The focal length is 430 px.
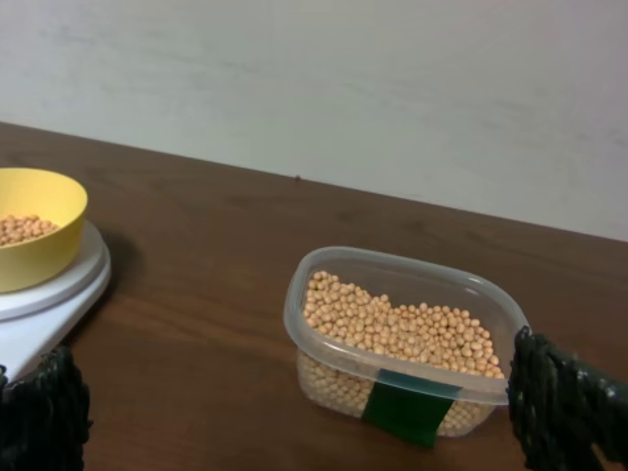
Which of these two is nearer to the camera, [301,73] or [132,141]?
[301,73]

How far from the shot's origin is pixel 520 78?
534mm

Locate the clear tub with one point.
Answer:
(317,368)

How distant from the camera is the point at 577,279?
0.511m

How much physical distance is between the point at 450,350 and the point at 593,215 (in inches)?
16.92

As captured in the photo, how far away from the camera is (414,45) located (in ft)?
1.731

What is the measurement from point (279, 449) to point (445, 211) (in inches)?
17.15

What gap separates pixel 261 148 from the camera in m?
0.608

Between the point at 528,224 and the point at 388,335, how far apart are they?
414 millimetres

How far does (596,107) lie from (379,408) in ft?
1.596

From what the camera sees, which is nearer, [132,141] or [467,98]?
[467,98]

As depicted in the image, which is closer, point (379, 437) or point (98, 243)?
point (379, 437)

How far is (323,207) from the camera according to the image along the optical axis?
0.561 m

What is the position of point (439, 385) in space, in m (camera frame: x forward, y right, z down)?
(0.239, 0.068, 0.082)

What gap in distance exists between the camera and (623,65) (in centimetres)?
51.9

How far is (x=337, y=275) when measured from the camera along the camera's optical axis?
0.329 metres

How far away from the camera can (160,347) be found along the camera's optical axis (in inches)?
12.32

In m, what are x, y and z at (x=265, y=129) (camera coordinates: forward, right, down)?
(0.595, -0.068, -0.147)
